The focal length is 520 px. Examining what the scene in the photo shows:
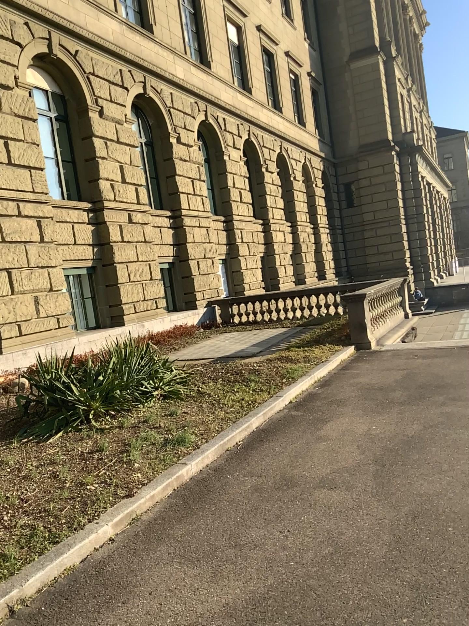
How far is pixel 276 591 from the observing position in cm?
256

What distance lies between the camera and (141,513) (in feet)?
11.8

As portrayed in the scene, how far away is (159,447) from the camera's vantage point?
4711 millimetres

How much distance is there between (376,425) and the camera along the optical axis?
4.91 m

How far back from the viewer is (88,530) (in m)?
3.37

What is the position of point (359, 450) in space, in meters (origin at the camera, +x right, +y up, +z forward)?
(1.06, -1.21, 4.38)

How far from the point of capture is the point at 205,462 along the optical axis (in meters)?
4.47

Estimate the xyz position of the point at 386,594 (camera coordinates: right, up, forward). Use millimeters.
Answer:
(722, -1363, 2453)

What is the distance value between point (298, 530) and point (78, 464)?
83.5 inches

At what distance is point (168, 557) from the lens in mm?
3008

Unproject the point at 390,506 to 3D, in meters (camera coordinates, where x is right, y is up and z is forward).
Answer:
(1.01, -1.28, 3.31)

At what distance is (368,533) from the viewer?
301 cm

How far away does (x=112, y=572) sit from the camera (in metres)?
2.91

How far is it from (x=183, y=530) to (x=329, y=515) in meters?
0.94
